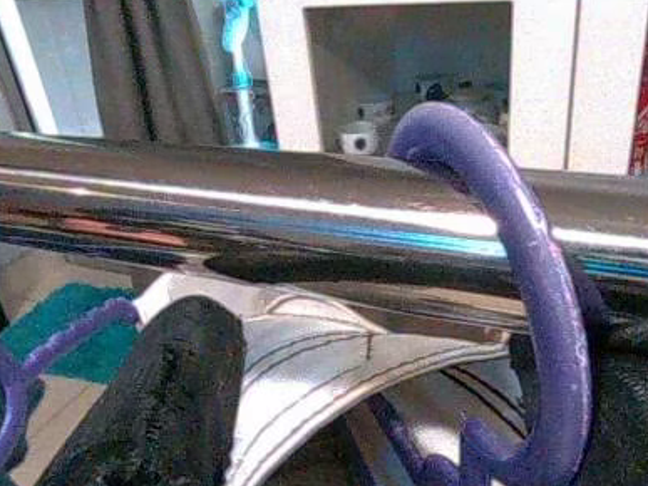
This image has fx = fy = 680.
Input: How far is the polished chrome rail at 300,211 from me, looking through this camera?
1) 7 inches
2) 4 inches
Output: 2
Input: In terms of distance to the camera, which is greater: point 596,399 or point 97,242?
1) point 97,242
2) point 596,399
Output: 1
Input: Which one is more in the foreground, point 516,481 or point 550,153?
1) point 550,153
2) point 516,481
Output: 2
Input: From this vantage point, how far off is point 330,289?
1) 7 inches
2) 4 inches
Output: 2
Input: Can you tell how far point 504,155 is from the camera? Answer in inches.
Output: 3 inches
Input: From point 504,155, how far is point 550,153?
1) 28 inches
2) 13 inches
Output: 1
